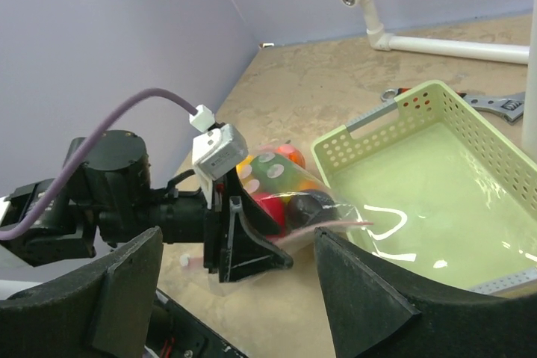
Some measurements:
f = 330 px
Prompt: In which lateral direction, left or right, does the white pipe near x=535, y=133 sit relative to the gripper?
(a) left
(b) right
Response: b

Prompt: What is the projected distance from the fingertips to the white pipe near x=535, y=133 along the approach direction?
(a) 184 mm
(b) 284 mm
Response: a

